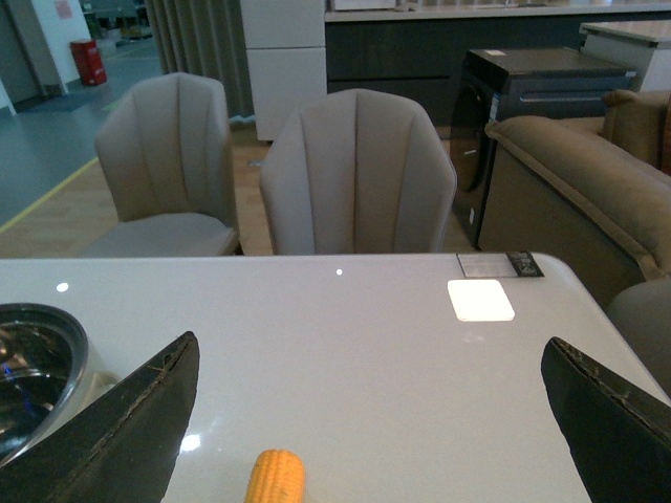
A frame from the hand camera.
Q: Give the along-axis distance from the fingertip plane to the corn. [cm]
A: 14.5
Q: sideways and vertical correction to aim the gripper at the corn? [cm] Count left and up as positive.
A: (6.2, -28.6)
